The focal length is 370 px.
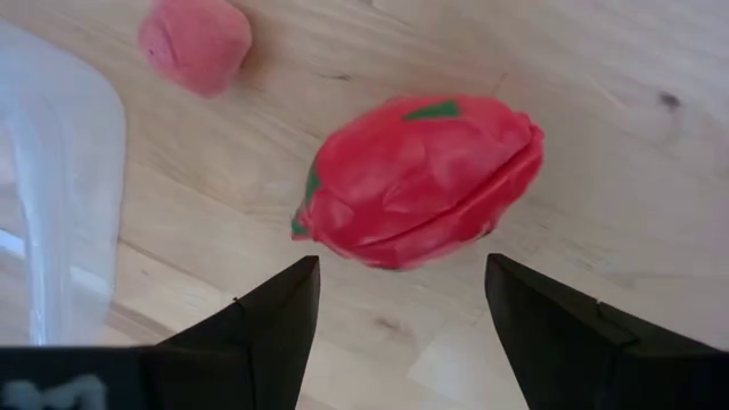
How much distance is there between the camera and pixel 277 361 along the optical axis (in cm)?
7.1

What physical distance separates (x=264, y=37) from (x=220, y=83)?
23mm

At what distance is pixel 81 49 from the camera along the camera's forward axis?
0.14 m

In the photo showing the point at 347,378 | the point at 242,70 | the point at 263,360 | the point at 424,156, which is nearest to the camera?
the point at 263,360

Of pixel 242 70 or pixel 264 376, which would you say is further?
pixel 242 70

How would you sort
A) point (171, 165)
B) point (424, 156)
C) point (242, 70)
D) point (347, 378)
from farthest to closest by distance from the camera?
point (347, 378), point (171, 165), point (242, 70), point (424, 156)

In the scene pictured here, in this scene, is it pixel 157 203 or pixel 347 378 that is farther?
pixel 347 378

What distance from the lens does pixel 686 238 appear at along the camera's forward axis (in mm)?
124

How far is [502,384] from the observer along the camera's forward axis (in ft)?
0.57

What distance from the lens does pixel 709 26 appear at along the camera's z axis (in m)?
0.10

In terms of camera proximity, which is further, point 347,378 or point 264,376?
point 347,378

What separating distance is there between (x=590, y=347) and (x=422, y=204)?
0.05m

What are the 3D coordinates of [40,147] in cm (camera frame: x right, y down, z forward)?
(-14.8, -2.7, 16.5)

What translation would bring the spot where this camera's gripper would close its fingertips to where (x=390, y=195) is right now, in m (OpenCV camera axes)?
(-0.005, -0.022, -0.016)

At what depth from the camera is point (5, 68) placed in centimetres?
15.2

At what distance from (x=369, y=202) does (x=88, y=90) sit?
0.13 metres

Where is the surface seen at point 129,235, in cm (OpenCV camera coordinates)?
(-11.6, 1.4, 17.8)

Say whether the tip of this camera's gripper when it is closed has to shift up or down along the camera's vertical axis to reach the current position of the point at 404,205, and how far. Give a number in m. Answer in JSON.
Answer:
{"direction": "up", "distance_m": 0.019}

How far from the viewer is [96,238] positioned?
0.18m

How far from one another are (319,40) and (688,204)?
13.2 cm

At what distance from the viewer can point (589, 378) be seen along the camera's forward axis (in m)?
0.06

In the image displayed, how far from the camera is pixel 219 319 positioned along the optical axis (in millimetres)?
66

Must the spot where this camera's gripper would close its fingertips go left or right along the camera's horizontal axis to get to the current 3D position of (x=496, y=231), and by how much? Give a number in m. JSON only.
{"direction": "right", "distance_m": 0.038}

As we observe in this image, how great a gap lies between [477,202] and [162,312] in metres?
0.19

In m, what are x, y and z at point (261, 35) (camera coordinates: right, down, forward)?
(-0.035, -0.058, 0.123)

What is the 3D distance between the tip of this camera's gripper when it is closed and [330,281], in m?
0.06

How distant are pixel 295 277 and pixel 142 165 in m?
0.11
